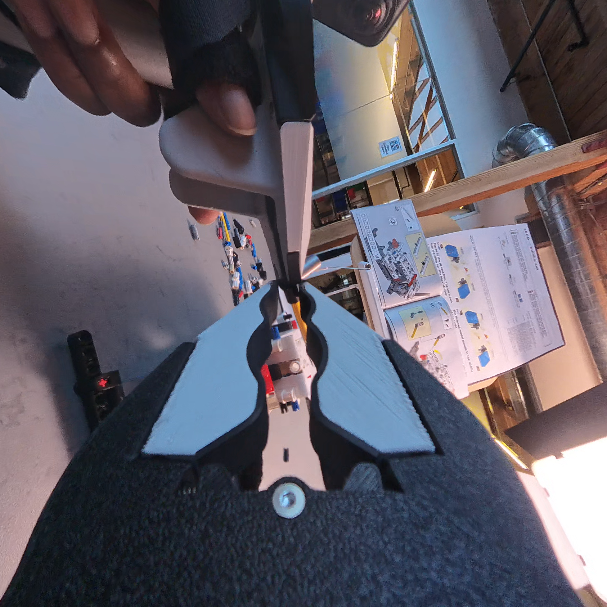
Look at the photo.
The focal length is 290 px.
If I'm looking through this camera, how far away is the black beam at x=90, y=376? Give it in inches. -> 5
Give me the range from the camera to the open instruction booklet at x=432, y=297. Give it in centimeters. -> 55
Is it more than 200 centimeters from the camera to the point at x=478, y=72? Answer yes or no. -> Yes.
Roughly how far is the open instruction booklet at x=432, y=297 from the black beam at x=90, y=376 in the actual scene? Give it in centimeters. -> 54
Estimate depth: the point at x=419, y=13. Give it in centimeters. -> 387
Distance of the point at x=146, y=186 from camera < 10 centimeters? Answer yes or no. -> No.
